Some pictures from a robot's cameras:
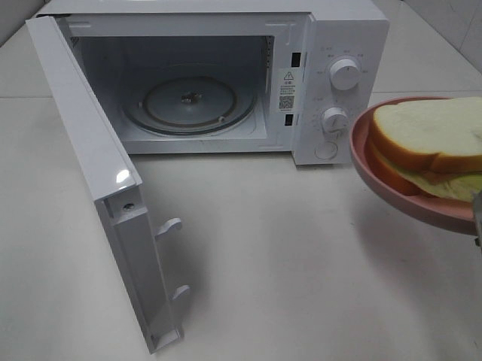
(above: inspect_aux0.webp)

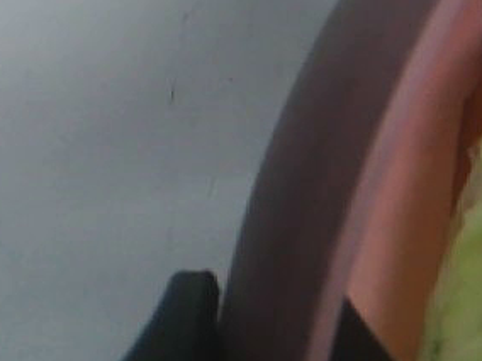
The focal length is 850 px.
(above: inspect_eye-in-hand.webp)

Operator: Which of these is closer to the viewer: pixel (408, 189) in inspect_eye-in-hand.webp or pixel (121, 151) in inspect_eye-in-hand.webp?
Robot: Pixel (408, 189) in inspect_eye-in-hand.webp is nearer the lens.
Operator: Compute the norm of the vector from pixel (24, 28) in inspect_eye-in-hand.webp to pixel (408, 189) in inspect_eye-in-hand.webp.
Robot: Approximately 179 millimeters.
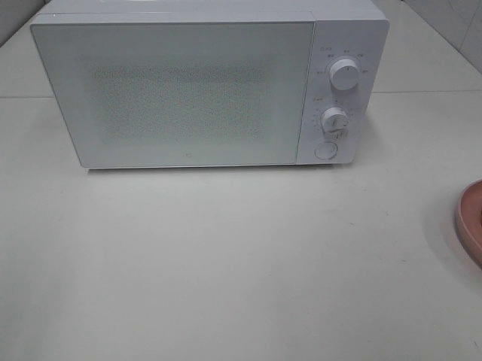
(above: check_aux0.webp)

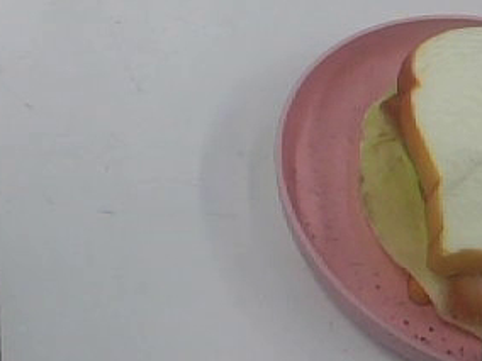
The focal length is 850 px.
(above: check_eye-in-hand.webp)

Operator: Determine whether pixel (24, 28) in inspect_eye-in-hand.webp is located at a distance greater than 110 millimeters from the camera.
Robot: Yes.
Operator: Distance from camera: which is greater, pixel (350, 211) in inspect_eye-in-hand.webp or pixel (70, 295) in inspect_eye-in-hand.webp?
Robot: Pixel (70, 295) in inspect_eye-in-hand.webp is more distant.
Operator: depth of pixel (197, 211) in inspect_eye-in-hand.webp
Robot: 333 millimeters.
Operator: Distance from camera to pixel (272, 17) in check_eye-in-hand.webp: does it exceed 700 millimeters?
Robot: No.
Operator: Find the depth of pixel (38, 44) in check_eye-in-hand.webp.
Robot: About 480 millimeters.
